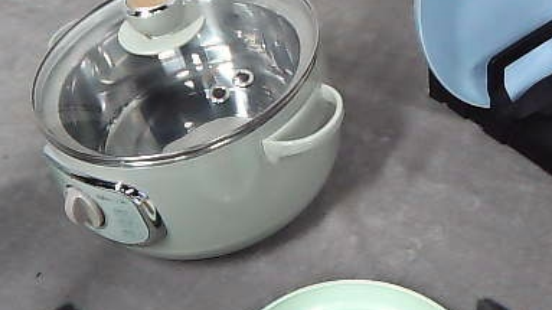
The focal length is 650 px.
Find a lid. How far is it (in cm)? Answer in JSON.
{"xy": [189, 59], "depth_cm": 60.2}
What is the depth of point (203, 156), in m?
0.456
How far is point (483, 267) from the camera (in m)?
0.503
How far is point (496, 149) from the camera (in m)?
0.579
